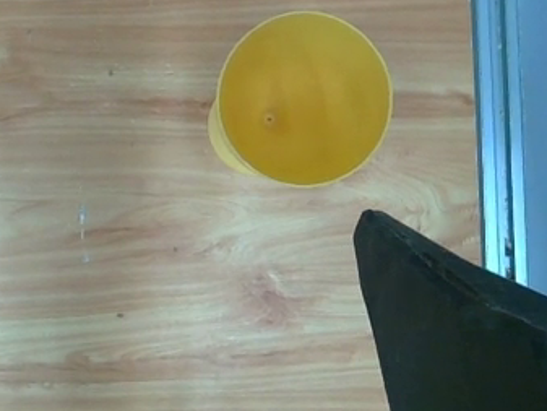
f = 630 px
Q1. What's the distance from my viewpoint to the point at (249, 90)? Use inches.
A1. 12.9 in

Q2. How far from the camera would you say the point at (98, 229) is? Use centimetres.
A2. 44.8 cm

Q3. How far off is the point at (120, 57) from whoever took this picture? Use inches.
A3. 17.4 in

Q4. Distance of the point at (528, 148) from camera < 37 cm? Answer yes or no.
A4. no

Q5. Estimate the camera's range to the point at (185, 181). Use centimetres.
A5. 45.6 cm

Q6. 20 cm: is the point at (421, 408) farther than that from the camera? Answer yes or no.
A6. no

